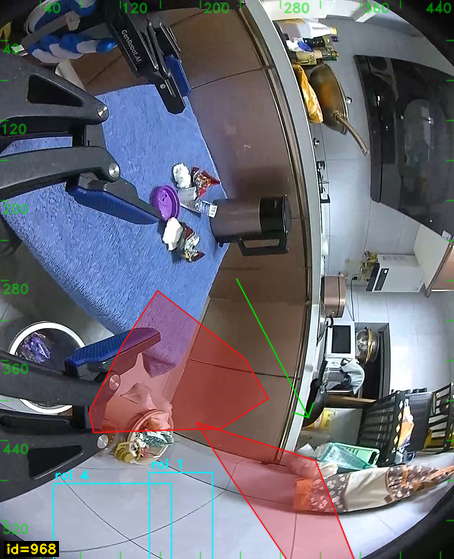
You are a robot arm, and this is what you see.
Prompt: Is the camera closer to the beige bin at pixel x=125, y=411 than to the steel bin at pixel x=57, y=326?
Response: Nope

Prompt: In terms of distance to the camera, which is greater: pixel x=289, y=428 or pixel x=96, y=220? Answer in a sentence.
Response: Pixel x=289, y=428 is further away.

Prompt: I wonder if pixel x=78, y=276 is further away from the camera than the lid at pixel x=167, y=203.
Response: Nope

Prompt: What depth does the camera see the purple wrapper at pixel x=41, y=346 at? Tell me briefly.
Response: Close to 19.3 inches.

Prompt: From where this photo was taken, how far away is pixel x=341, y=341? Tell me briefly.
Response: About 55.0 inches from the camera.

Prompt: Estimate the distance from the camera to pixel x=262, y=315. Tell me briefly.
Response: Around 48.7 inches.

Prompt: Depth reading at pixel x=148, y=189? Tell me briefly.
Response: Roughly 16.6 inches.

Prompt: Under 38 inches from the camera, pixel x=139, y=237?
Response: Yep

